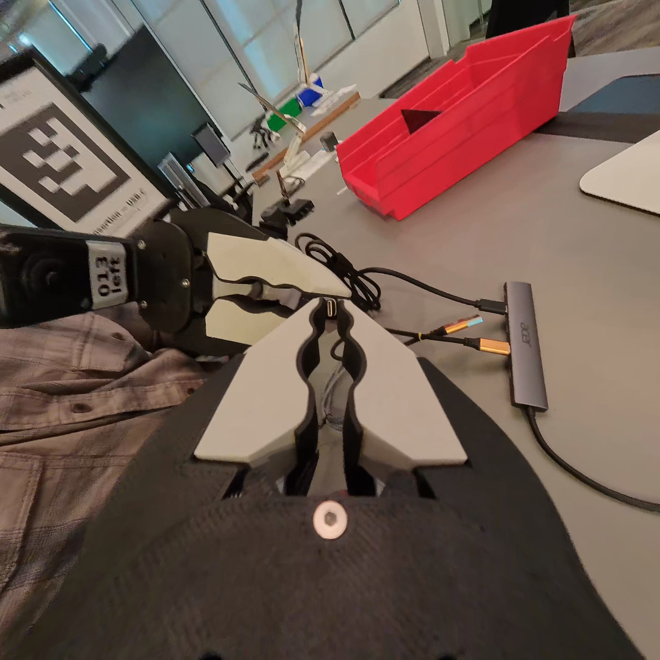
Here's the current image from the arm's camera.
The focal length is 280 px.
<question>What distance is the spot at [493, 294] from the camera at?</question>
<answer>27.3 centimetres</answer>
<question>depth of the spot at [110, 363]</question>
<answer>26.3 centimetres</answer>
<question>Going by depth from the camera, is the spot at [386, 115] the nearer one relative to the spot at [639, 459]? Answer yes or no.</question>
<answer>no</answer>
